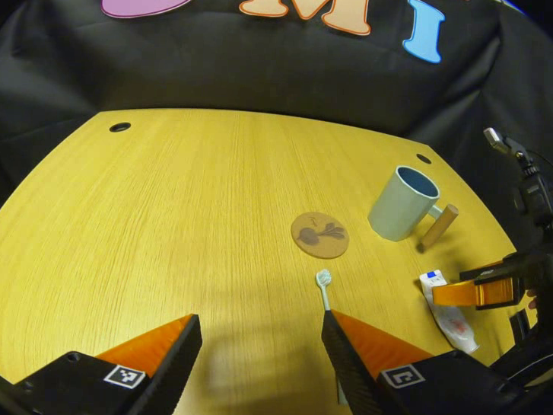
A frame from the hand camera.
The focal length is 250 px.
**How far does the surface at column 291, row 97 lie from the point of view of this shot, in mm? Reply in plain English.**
The distance from the camera to the surface at column 291, row 97 is 634 mm.

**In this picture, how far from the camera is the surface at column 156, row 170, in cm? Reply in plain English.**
Seen from the camera, the surface at column 156, row 170 lies at a depth of 37.0 cm.

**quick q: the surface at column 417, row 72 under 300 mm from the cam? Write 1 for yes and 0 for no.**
0

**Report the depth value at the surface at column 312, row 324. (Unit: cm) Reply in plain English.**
In this image, the depth of the surface at column 312, row 324 is roughly 22.5 cm.

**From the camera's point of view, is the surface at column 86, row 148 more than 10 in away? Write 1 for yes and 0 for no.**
1

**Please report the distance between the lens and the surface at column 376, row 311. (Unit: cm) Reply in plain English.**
In this image, the depth of the surface at column 376, row 311 is roughly 24.4 cm.

